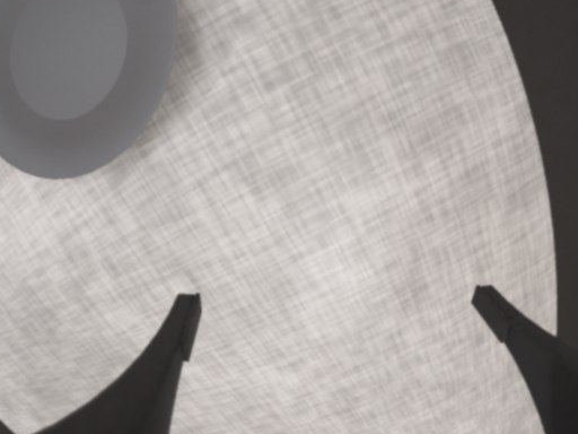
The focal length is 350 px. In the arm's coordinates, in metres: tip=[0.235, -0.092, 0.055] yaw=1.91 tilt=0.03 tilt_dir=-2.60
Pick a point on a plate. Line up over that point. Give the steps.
Plate: pixel (70, 50)
Where the gripper would land: (303, 170)
Error right in the image ≈ -0.165 m
Error up in the image ≈ 0.090 m
Image right, in the arm's axes = (cos(yaw), sin(yaw)) = (cos(1.91), sin(1.91)) = (-0.333, 0.943)
Image up, in the arm's axes = (-sin(yaw), cos(yaw)) = (-0.943, -0.333)
Move = error right · image right + error up · image up = -0.165 · (-0.333, 0.943) + 0.090 · (-0.943, -0.333) = (-0.030, -0.186) m
Goal = tip + move = (0.235, -0.092) + (-0.030, -0.186) = (0.205, -0.278) m
Length of the move = √((-0.030)² + (-0.186)²) = 0.188 m
Lined up already (within 0.02 m)? 0.188 ≥ 0.02, so no
